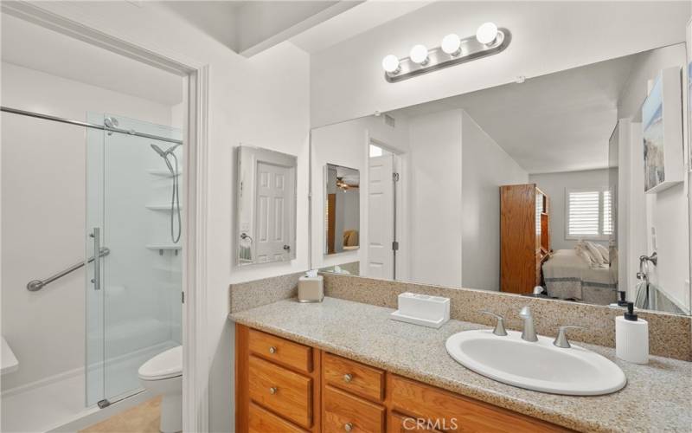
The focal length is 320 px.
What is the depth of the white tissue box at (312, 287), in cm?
182.2
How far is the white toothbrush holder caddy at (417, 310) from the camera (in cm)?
144.8
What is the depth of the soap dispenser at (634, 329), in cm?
101.4
